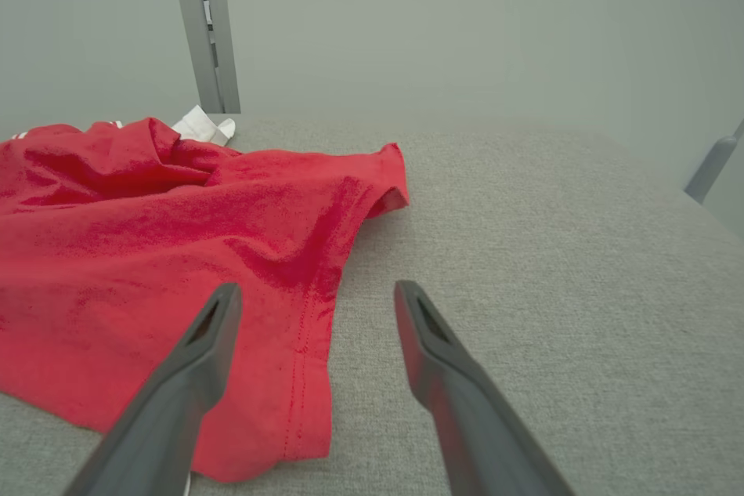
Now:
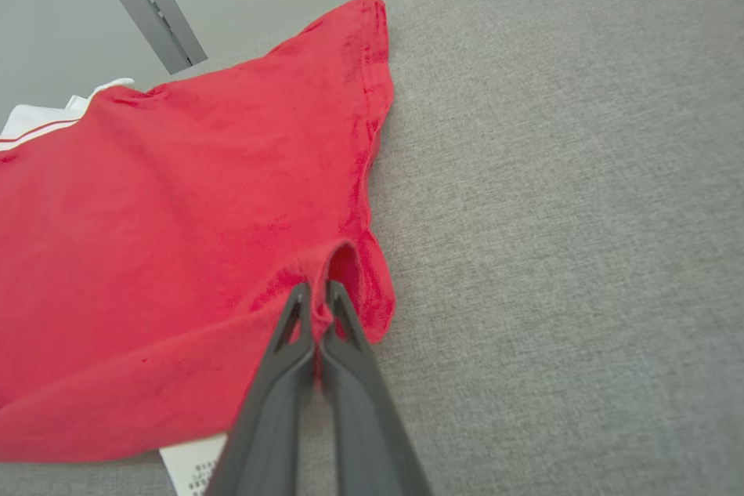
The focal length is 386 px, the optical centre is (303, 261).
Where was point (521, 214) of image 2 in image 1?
[508, 281]
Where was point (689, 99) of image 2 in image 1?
[617, 244]
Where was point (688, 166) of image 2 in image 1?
[613, 281]
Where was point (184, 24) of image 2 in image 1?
[232, 80]
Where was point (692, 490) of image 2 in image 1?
[606, 463]
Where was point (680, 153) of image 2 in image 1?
[609, 273]
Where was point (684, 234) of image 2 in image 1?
[607, 317]
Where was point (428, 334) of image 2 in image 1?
hidden
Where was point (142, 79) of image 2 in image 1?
[176, 108]
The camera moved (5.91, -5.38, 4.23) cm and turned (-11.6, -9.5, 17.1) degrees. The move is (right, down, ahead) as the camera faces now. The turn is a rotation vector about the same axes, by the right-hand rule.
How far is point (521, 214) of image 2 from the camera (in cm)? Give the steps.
In image 1: (508, 281)
Lens distortion: small
With the camera's turn undone = (508, 281) rotated by (11.6, 9.5, -17.1) degrees = (589, 120)
Parallax in y = 120 - 214 = -94 px
Pixels from centre = 120 - 261 = -141 px
Depth = (focal length * move down - pixels from centre * move ahead) / parallax = (386 * (-5.38) - (-141) * 4.23) / (-94) = (-2076.68 - (-596.43)) / (-94) = -1480.25 / (-94) = 15.7 cm
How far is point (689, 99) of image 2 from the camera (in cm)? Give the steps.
In image 1: (617, 244)
Lens distortion: too large to triangulate
Estimated depth: about 16.3 cm
